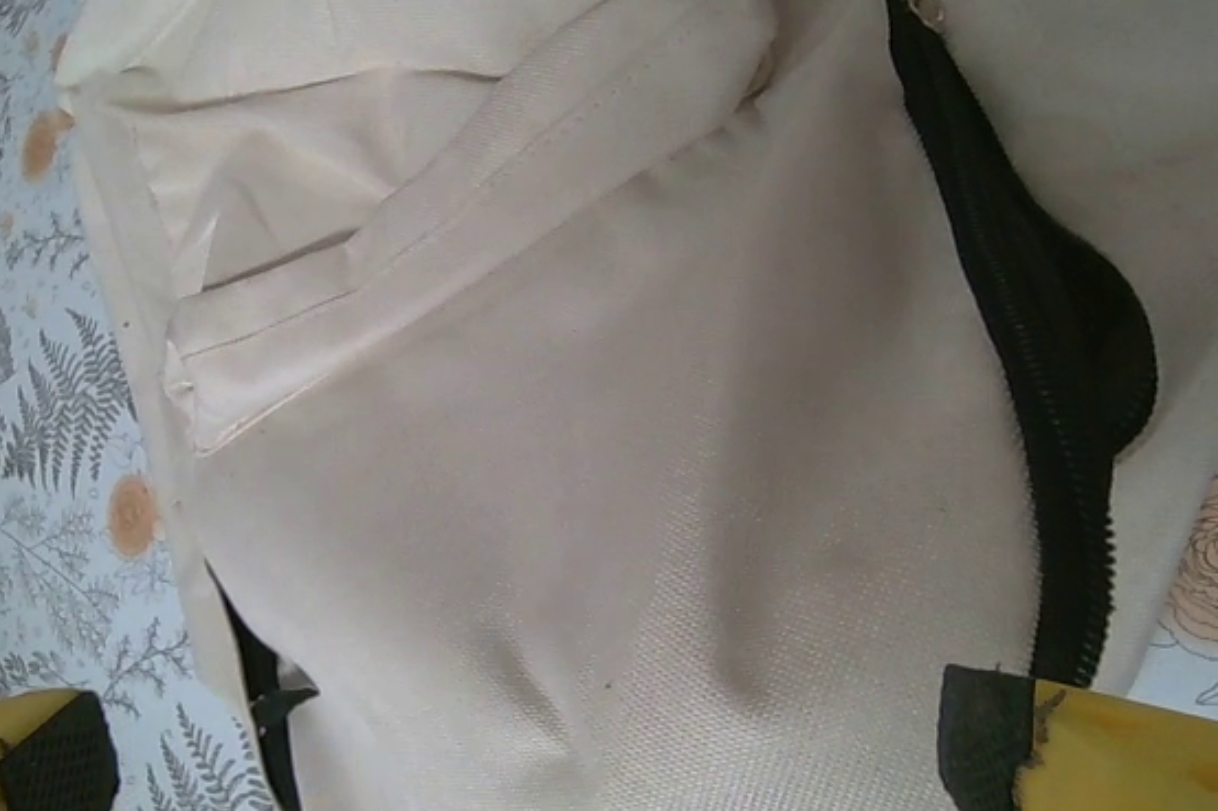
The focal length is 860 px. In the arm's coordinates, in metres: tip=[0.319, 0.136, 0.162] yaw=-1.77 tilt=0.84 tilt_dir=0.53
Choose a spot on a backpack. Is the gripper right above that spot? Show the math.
Backpack: at (669, 348)
Where the gripper would land: (737, 656)
Error right in the image ≈ -0.017 m
Error up in the image ≈ 0.055 m
Image right, in the arm's axes = (cos(yaw), sin(yaw)) = (cos(-1.77), sin(-1.77)) = (-0.198, -0.980)
Image up, in the arm's axes = (-sin(yaw), cos(yaw)) = (0.980, -0.198)
Move = error right × image right + error up × image up = -0.017 × (-0.198, -0.980) + 0.055 × (0.980, -0.198) = (0.057, 0.006) m
Goal = tip + move = (0.319, 0.136) + (0.057, 0.006) = (0.376, 0.142) m
Distance to move = √(0.057² + 0.006²) = 0.057 m
Lined up (within 0.02 m)? 0.057 ≥ 0.02, so no
